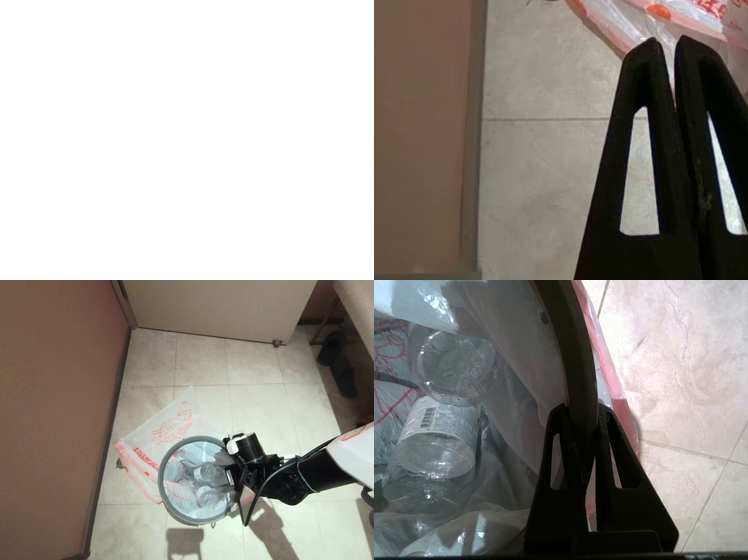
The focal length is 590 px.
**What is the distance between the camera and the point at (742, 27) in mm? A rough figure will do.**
The point at (742, 27) sits about 676 millimetres away.

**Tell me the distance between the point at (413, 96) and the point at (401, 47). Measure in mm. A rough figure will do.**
Approximately 44 millimetres.

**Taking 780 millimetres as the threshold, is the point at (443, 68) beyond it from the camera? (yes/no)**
No.

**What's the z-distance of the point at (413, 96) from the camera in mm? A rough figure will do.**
Looks like 475 millimetres.

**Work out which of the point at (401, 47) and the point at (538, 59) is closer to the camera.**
The point at (401, 47) is in front.

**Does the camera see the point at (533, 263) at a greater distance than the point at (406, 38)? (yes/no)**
Yes.

